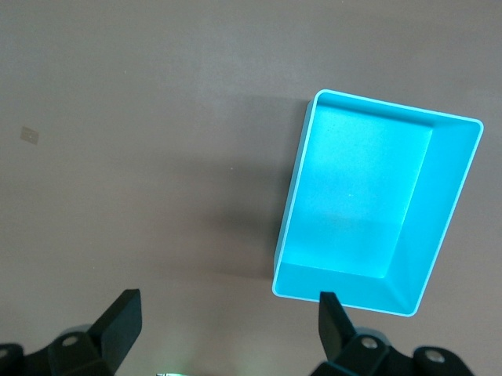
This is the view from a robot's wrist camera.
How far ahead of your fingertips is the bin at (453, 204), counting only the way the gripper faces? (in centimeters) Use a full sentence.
The forward distance from the fingertips along the tool axis to the bin at (453, 204) is 27.7 centimeters.

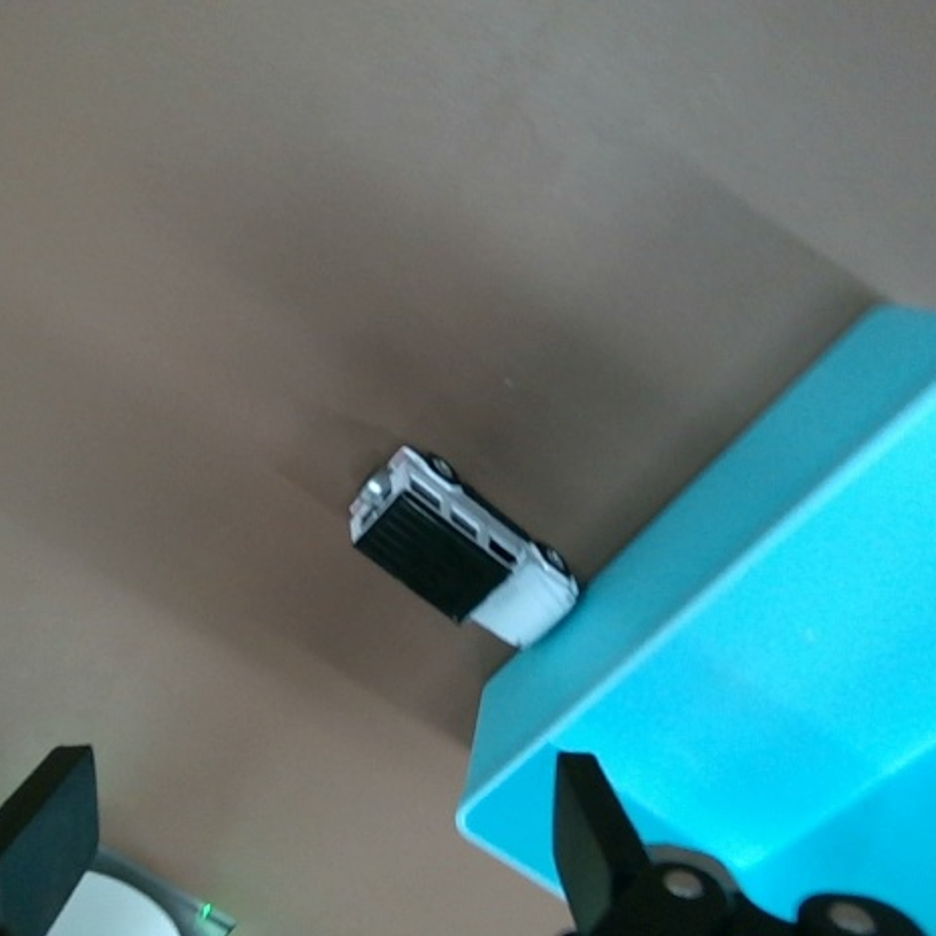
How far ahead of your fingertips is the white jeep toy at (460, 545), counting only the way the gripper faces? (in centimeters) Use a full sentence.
The forward distance from the fingertips along the tool axis to the white jeep toy at (460, 545) is 21.8 centimeters.

